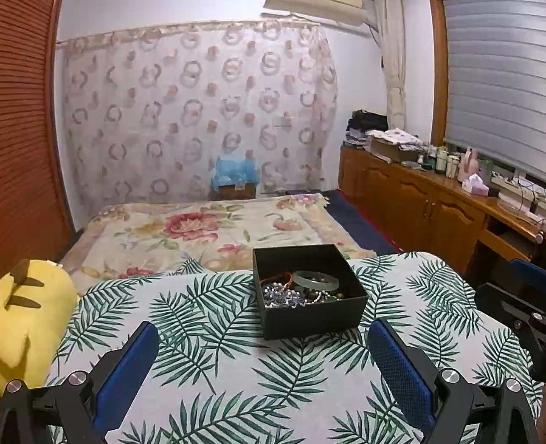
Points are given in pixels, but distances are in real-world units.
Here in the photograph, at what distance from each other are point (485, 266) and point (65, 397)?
5.666 feet

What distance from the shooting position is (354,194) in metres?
2.219

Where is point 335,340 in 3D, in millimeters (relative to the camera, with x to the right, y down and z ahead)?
(79, 145, 294)

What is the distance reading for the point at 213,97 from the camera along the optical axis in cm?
189.7

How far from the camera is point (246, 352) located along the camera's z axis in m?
0.276

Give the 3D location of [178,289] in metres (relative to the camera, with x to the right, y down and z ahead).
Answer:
(-0.144, 0.101, 0.372)

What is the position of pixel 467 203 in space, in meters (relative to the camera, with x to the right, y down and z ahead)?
(1.046, -0.128, 1.122)

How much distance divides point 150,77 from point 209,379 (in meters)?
2.143

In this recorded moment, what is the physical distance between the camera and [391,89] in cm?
188.7

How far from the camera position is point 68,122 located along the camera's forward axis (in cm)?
155.6

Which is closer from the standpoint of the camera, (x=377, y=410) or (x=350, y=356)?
(x=377, y=410)

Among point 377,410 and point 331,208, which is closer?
point 377,410

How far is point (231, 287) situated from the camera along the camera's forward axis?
38.3cm

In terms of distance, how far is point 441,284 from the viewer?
39.4cm

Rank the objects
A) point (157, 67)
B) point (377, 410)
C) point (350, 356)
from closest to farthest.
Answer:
point (377, 410) → point (350, 356) → point (157, 67)

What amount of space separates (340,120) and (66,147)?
242.7 cm

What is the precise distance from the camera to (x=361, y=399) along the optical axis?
216 millimetres

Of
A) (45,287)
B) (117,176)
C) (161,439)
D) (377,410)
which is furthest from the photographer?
(117,176)

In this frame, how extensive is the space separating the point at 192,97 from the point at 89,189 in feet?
3.802

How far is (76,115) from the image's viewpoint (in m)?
1.563

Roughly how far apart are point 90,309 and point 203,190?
191.3cm

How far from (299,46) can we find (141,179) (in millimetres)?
1741

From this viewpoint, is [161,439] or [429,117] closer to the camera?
[161,439]
